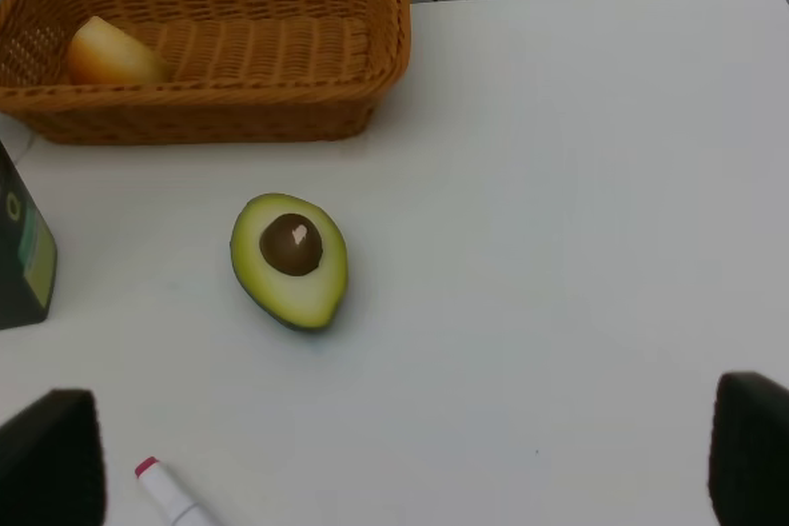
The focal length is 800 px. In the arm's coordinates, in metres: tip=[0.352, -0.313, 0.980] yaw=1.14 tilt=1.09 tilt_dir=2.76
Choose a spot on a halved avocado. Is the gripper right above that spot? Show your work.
Halved avocado: pixel (291, 259)
Where the gripper would land: below the picture
Offset right in the picture: about -0.072 m
Offset up in the picture: about 0.212 m
Picture right, in the arm's axes = (cos(yaw), sin(yaw)) = (cos(1.14), sin(1.14)) = (0.418, 0.909)
Picture up, in the arm's axes = (-sin(yaw), cos(yaw)) = (-0.909, 0.418)
Move = offset right * picture right + offset up * picture up = -0.072 * (0.418, 0.909) + 0.212 * (-0.909, 0.418) = (-0.223, 0.023) m
Target = tip + move = (0.352, -0.313) + (-0.223, 0.023) = (0.129, -0.290) m
Length of the move = sqrt((-0.223)^2 + 0.023^2) = 0.224 m
Lined up (within 0.02 m)? 0.224 >= 0.02, so no
